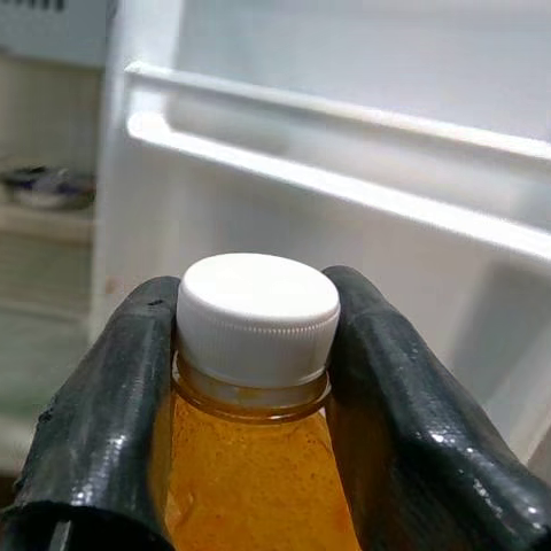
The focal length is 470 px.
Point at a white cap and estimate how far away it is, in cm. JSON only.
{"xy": [257, 315], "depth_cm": 7.1}
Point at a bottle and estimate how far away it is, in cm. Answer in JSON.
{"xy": [255, 482], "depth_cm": 8.2}
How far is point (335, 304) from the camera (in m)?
0.08
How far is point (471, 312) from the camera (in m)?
0.29
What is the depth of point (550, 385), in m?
0.24
